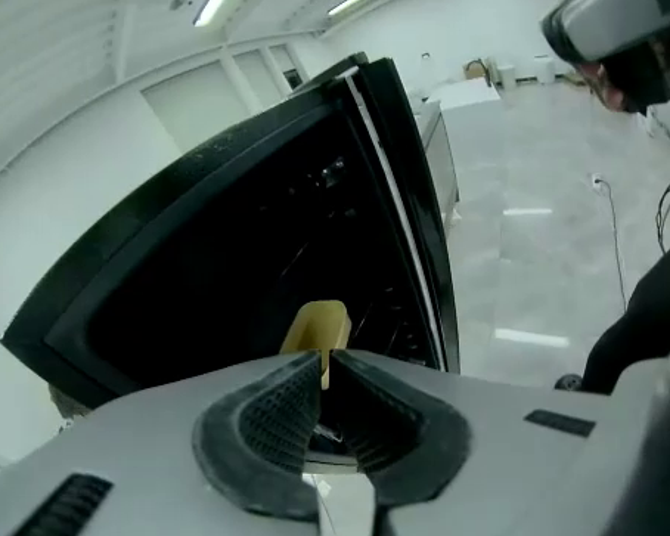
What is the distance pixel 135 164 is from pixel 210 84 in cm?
194.6

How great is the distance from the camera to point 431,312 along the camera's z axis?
1.586 ft

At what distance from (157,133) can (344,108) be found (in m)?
3.70

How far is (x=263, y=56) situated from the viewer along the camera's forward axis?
3251 millimetres

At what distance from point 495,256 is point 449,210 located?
397 mm

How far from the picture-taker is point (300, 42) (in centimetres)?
356.1

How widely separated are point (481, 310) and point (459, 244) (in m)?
0.49

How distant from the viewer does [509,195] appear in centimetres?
137.6

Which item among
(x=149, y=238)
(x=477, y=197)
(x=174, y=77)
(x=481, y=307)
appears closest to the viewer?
(x=149, y=238)

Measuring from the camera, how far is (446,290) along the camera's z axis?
435 mm

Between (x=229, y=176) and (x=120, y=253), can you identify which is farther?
(x=229, y=176)

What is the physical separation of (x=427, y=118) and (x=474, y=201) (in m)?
0.85

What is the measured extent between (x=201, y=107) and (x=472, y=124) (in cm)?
387.9

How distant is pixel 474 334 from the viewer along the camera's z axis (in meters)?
0.94

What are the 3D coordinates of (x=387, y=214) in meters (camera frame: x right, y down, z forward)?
(0.080, -0.079, 0.325)

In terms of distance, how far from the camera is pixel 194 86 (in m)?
2.54

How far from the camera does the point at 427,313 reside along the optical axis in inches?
19.12

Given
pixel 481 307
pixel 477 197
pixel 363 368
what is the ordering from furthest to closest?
pixel 477 197 > pixel 481 307 > pixel 363 368

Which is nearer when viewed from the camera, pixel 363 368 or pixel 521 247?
pixel 363 368

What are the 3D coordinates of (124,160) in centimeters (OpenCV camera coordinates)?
(-281.8, -137.0, 204.7)

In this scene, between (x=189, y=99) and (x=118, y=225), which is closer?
(x=118, y=225)

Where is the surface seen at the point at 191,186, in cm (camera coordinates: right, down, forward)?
(-10.1, -5.5, 13.2)

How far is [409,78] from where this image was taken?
4029 mm
